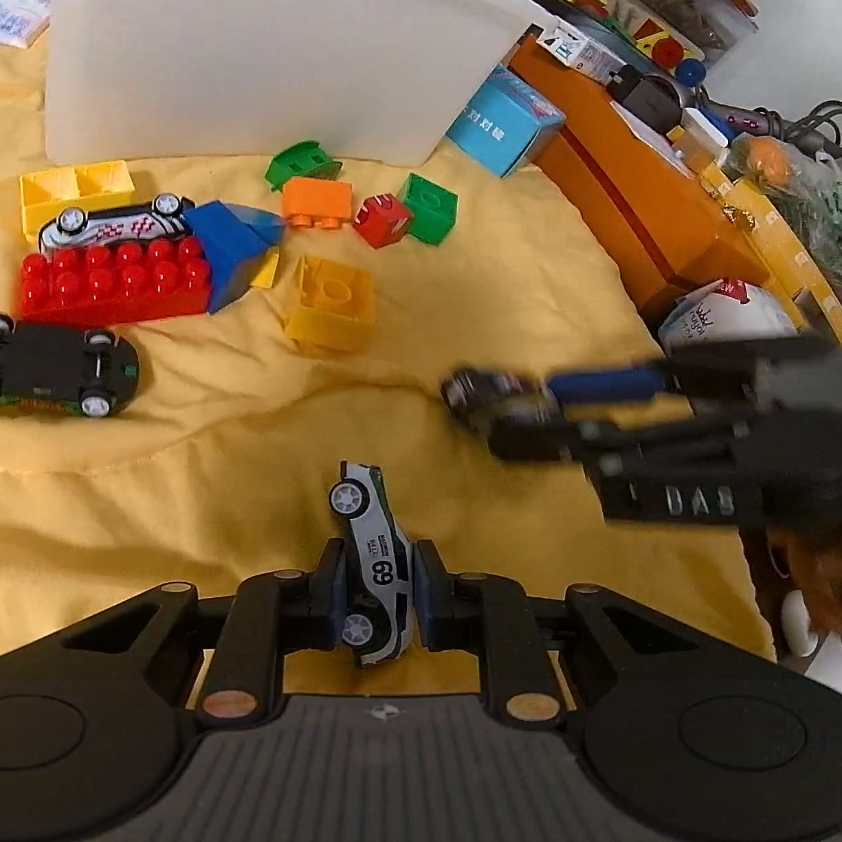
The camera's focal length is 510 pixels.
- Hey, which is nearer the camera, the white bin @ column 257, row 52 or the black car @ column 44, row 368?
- the black car
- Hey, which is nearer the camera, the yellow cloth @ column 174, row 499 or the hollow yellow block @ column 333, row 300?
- the yellow cloth
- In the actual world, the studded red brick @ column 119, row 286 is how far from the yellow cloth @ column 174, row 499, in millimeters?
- 79 millimeters
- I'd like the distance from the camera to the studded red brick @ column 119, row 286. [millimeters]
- 161 millimeters
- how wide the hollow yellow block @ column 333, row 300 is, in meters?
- 0.031 meters
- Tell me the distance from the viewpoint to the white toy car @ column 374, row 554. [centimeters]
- 14.3 centimeters
